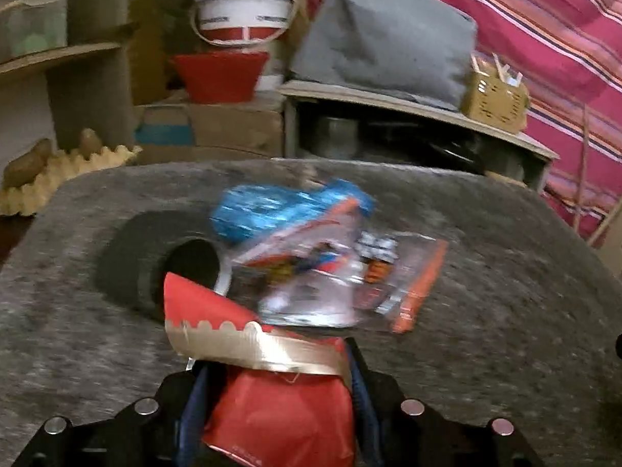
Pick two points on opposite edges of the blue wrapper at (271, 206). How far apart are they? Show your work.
Physical span ≈ 12.1 cm
Edge pixels: (211, 220), (359, 188)
Span in pixels = √((359 − 211)² + (220 − 188)²) = 151 px
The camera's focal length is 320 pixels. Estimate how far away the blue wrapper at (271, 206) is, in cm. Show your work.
Depth = focal length × physical span ÷ span in pixels = 320 × 12.1 ÷ 151 = 25.6 cm
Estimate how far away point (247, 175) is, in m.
0.334
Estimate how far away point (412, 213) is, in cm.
30.7
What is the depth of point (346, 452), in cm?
7.7
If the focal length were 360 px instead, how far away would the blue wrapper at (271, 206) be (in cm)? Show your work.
Depth = focal length × physical span ÷ span in pixels = 360 × 12.1 ÷ 151 = 28.8 cm
